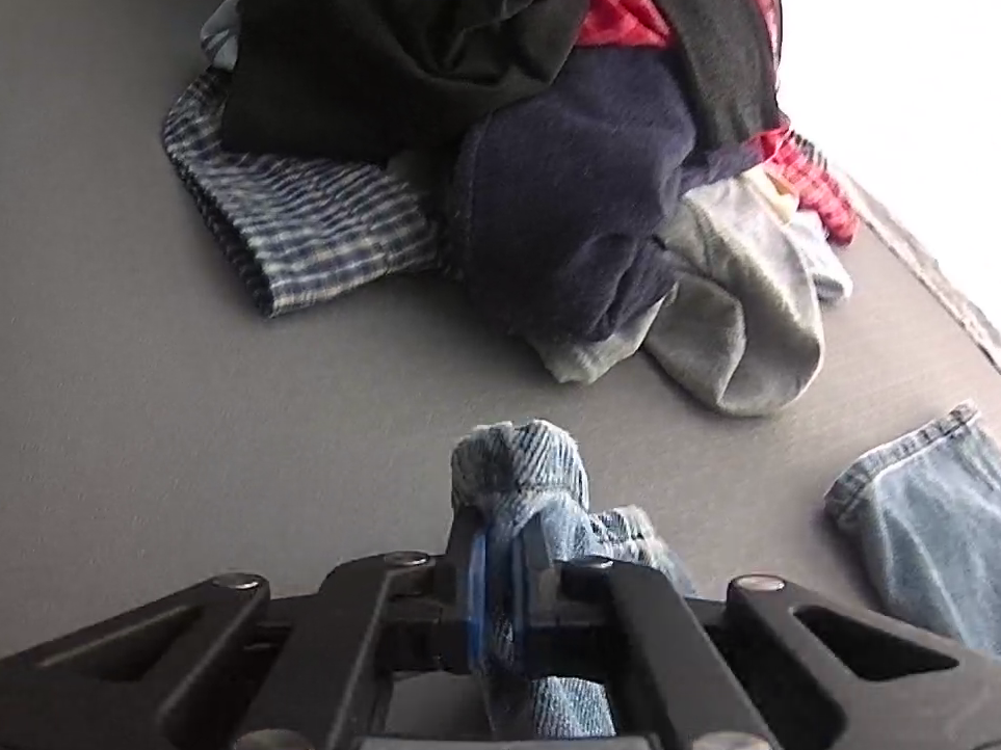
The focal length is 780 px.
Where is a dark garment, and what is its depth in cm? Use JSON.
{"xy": [568, 183], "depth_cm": 33.3}
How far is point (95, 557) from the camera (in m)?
0.239
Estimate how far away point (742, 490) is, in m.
0.367
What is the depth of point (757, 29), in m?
0.438
